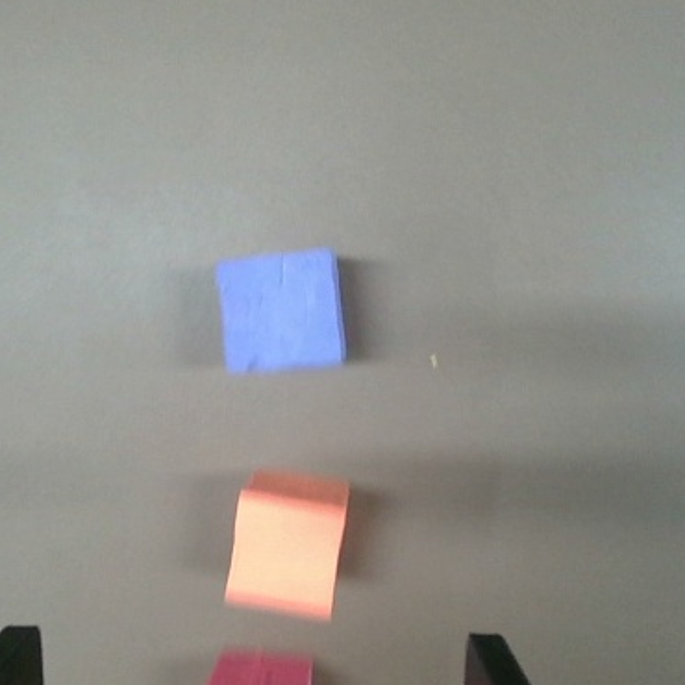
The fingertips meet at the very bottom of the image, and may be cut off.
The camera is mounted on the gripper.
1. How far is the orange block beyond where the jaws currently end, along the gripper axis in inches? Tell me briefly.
8.6 inches or so.
